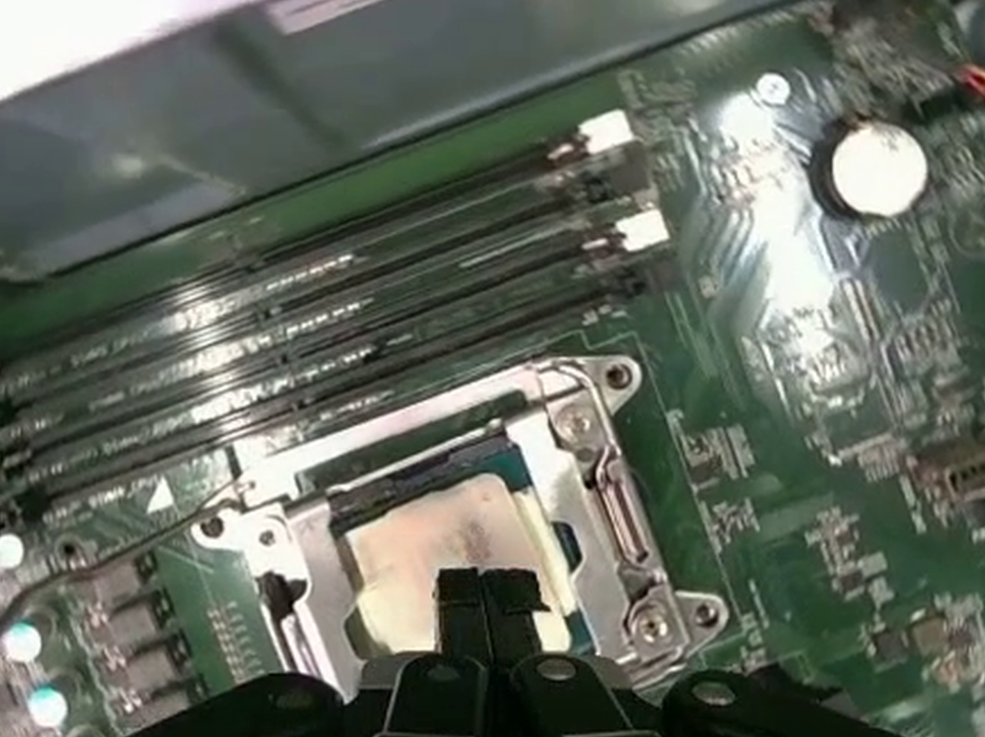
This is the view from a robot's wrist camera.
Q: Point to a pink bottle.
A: I can't answer that: there isn't a pink bottle in the photo.
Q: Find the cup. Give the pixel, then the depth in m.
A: This photo doesn't show any cup.
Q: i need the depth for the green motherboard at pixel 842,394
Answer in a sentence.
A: Measured from the camera, the green motherboard at pixel 842,394 is 0.196m away.
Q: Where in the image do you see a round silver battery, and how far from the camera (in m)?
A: 874,167, 0.189m
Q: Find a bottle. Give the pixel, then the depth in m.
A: This image doesn't seem to have a bottle in it.
